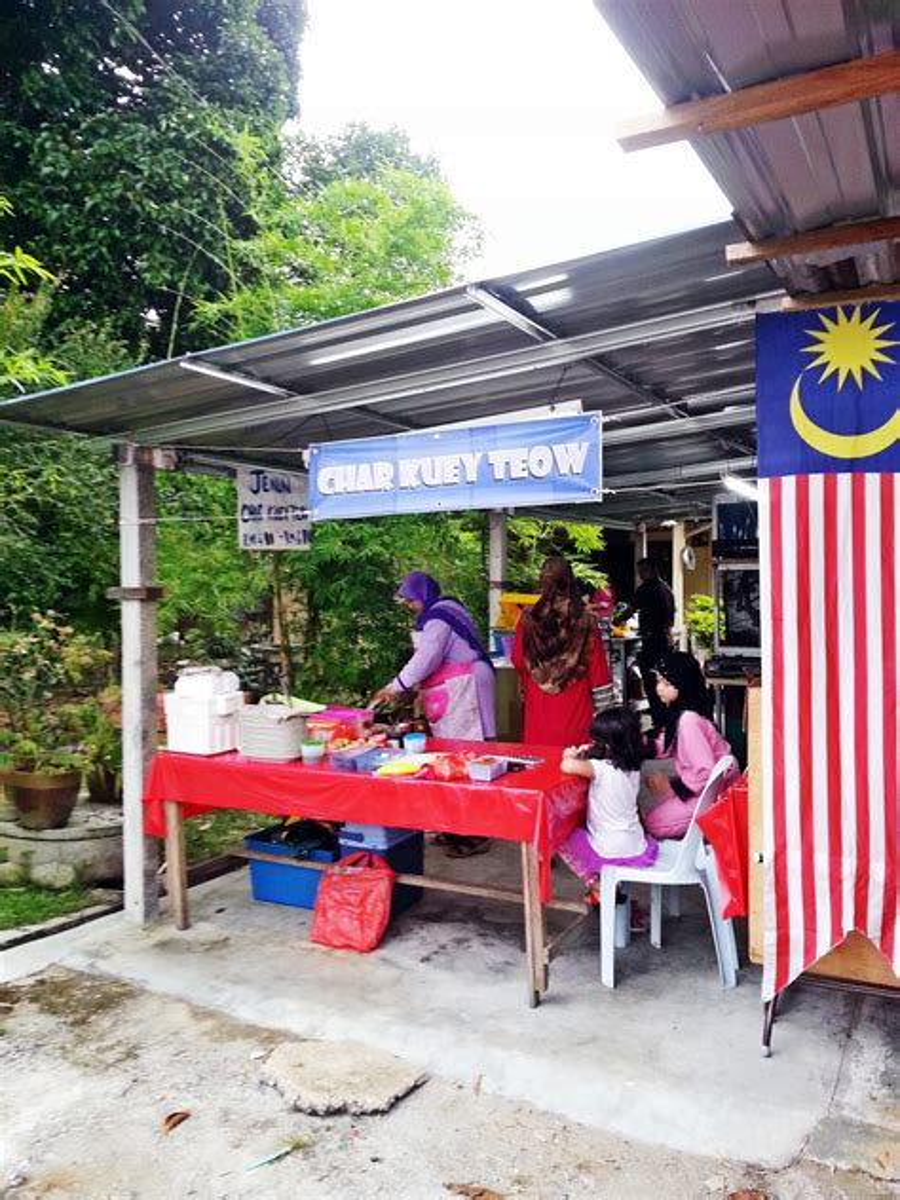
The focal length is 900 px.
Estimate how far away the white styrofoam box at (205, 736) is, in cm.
487.1
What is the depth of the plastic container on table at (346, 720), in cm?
488.9
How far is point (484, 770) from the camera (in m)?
4.121
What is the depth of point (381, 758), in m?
4.492
